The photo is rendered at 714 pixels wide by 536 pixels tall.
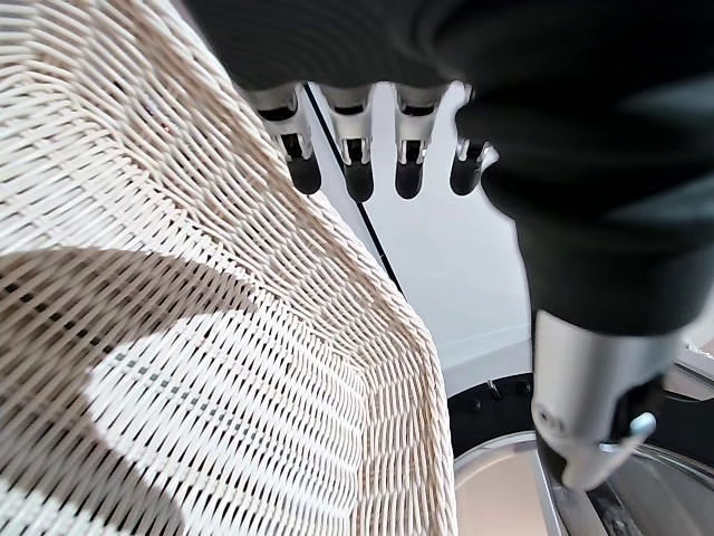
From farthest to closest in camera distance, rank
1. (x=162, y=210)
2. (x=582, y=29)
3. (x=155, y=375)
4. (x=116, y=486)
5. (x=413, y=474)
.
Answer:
(x=413, y=474)
(x=162, y=210)
(x=155, y=375)
(x=116, y=486)
(x=582, y=29)

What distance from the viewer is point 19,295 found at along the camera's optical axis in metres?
0.124

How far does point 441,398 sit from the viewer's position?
26.0cm

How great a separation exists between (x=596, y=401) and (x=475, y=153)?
96 millimetres

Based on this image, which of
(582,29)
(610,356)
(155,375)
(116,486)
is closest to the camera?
(582,29)

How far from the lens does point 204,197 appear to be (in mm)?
200

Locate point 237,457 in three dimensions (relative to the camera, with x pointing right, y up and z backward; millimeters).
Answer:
(-63, -83, -172)

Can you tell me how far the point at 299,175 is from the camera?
13.5cm

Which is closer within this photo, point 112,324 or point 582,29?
point 582,29

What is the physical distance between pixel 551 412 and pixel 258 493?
0.153 meters

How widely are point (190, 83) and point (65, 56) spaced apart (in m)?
0.053

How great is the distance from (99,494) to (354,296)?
169 mm

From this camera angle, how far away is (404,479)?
22.6cm

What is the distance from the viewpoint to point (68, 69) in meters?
0.160

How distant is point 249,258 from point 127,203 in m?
0.069

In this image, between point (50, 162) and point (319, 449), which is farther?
point (319, 449)

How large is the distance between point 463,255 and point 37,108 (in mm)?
847

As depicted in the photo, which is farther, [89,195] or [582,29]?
[89,195]

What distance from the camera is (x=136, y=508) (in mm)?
129

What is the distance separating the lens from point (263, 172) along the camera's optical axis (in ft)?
0.646

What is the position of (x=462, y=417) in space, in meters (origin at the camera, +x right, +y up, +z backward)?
(0.097, -0.128, -0.347)

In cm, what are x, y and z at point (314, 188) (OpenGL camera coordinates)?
(-2.1, 4.1, -14.3)

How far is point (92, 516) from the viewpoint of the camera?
117 mm
